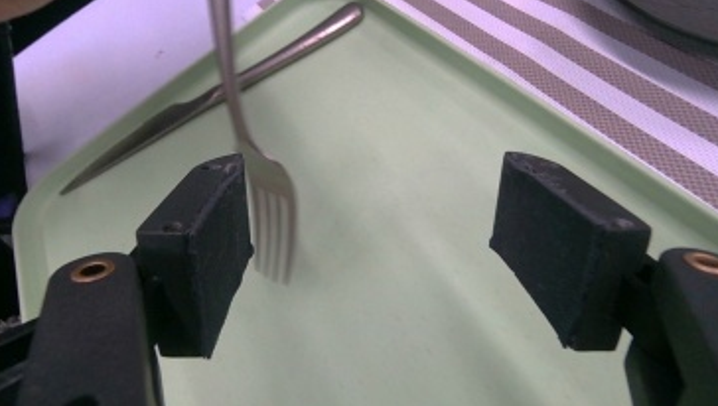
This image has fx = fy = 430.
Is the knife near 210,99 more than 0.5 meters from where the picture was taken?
No
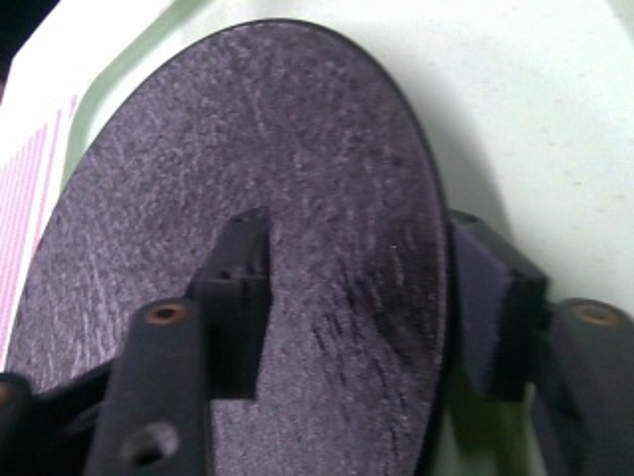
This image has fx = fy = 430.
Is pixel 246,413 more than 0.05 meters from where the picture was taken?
Yes
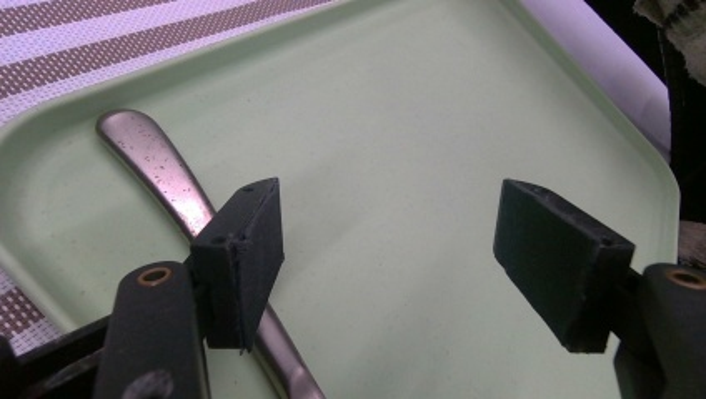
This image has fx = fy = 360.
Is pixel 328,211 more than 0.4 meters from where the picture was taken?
No
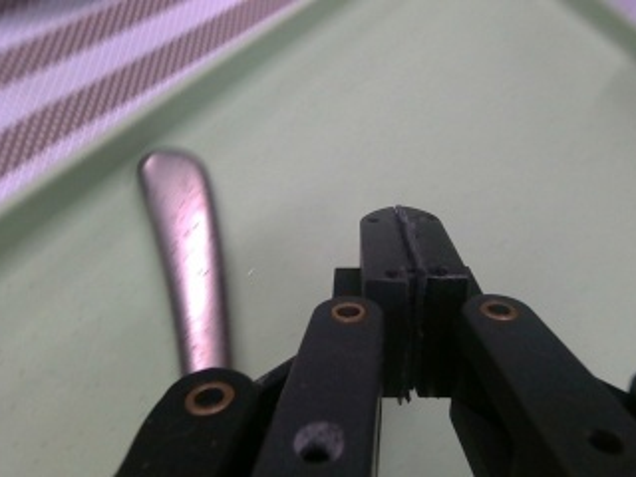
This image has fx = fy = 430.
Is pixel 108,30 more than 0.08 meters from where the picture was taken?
Yes
